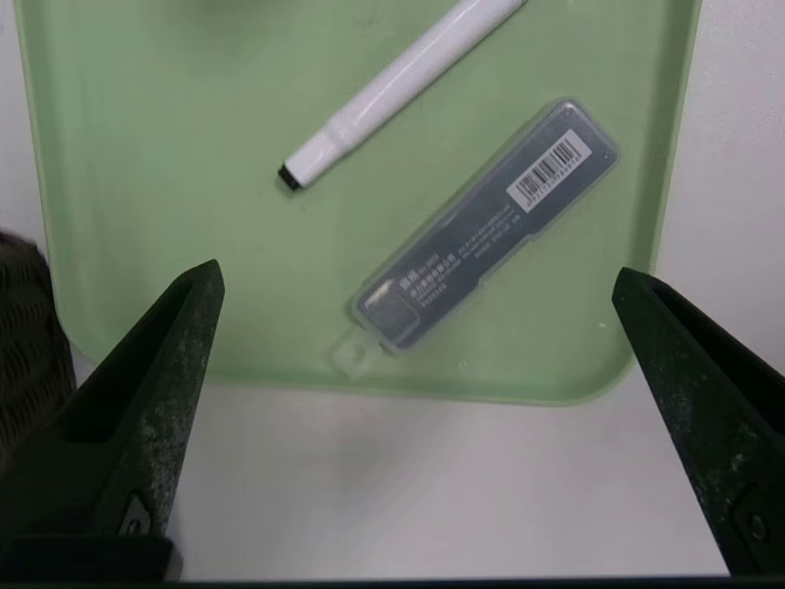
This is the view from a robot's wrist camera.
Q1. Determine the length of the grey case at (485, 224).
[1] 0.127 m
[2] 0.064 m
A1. [1]

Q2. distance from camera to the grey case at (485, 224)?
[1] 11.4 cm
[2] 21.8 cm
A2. [2]

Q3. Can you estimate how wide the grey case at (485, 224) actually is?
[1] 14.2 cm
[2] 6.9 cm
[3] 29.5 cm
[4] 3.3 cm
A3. [4]

